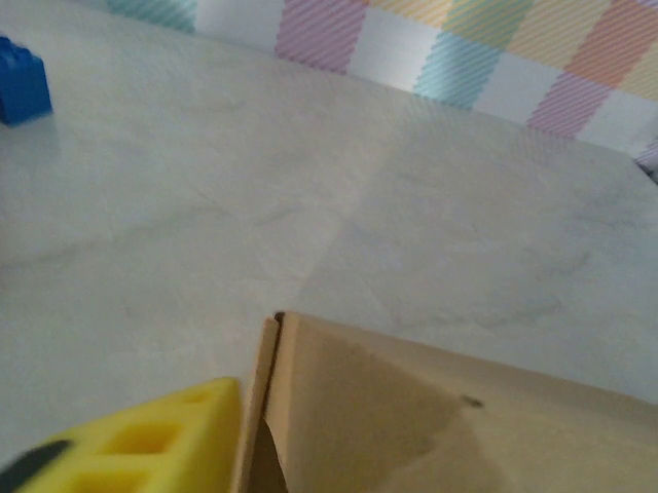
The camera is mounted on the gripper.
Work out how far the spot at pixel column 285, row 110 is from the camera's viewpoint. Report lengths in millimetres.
383
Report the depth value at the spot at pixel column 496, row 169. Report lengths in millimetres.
434
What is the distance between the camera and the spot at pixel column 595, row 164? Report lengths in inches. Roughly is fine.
21
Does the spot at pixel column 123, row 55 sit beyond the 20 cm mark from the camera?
yes
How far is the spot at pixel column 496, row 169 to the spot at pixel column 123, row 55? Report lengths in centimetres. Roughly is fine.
38
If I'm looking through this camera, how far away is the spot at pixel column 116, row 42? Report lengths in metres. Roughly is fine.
0.37
